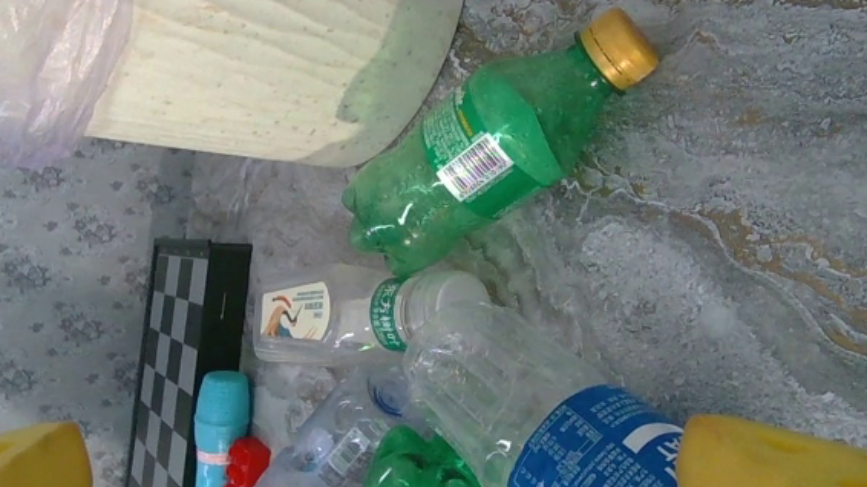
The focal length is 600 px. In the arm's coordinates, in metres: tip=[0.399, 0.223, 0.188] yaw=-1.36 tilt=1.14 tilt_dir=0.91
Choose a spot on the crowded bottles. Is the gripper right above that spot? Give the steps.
Crowded bottles: at (500, 153)
Spot straight below the gripper: (823, 427)
Gap right in the picture ≈ -0.073 m
Gap up in the picture ≈ 0.109 m
Picture right, in the arm's axes = (cos(yaw), sin(yaw)) = (cos(-1.36), sin(-1.36)) = (0.209, -0.978)
Picture up, in the arm's axes = (-sin(yaw), cos(yaw)) = (0.978, 0.209)
Move = gap right · picture right + gap up · picture up = -0.073 · (0.209, -0.978) + 0.109 · (0.978, 0.209) = (0.091, 0.094) m
Goal = tip + move = (0.399, 0.223) + (0.091, 0.094) = (0.490, 0.317) m
Distance to move = √(0.091² + 0.094²) = 0.131 m
Lined up (within 0.02 m)? 0.131 ≥ 0.02, so no
